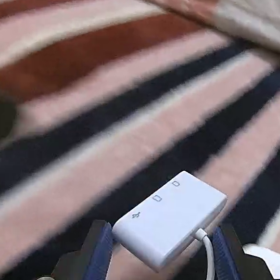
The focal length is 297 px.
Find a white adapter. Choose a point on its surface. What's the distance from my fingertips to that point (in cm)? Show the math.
Where the fingertips would meet: at (160, 236), depth ≈ 12.9 cm
White adapter: at (171, 219), depth ≈ 11.7 cm
Forward = object depth - fingertip depth = 11.7 - 12.9 = -1.2 cm
Right of the fingertips ≈ 0.4 cm
Down from the fingertips ≈ -1.1 cm
Straight-line distance = sqrt(forward^2 + right^2 + down^2) = sqrt((-1.2)^2 + 0.4^2 + (-1.1)^2) = 1.7 cm
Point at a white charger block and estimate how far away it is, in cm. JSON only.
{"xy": [279, 267], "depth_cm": 15.8}
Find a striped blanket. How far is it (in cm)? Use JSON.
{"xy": [73, 135], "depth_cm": 21.3}
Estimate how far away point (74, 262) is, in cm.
8.8
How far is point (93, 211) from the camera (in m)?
0.18
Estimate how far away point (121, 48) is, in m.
0.30
